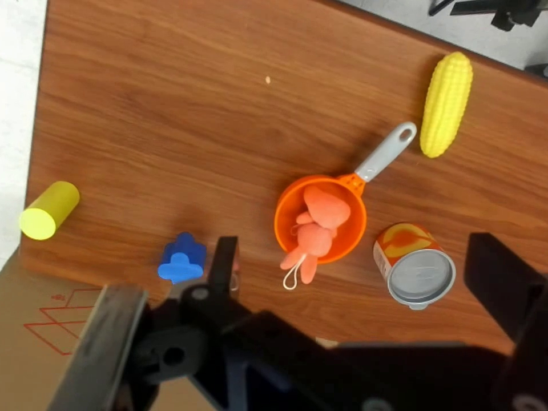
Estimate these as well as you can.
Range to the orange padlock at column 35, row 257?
no orange padlock in this image

If I'm looking through this camera, how far away is the pan?
about 15.9 inches

Where in the image do you see any toy, and how far from the camera (in inches)?
column 314, row 238, 15.1 inches

